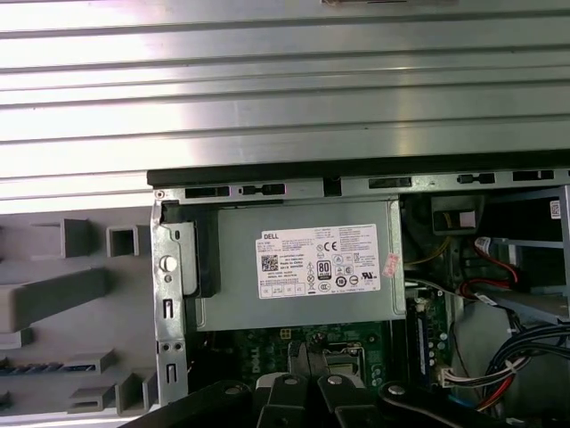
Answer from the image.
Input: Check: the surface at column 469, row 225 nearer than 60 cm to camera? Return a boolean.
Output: true
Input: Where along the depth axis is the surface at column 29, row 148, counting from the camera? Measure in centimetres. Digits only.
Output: 38.0
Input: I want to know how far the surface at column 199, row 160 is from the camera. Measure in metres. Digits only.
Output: 0.382
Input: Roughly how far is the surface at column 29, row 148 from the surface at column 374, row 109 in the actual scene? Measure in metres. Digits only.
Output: 0.379
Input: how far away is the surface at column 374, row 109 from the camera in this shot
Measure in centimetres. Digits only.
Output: 38.7
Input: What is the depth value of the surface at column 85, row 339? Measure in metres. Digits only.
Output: 0.367
